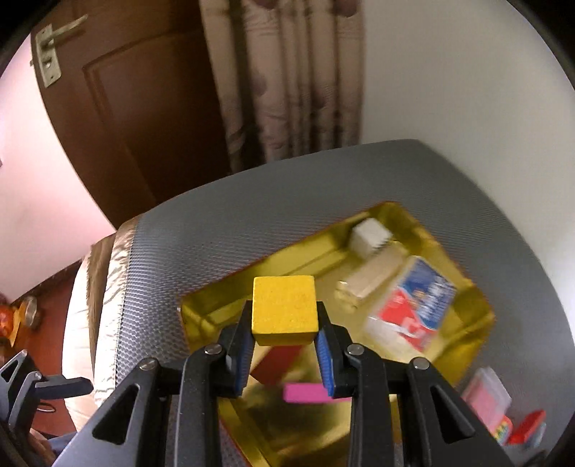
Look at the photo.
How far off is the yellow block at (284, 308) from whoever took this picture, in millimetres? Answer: ~101 mm
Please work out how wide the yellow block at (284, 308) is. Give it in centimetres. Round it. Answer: ~3 cm
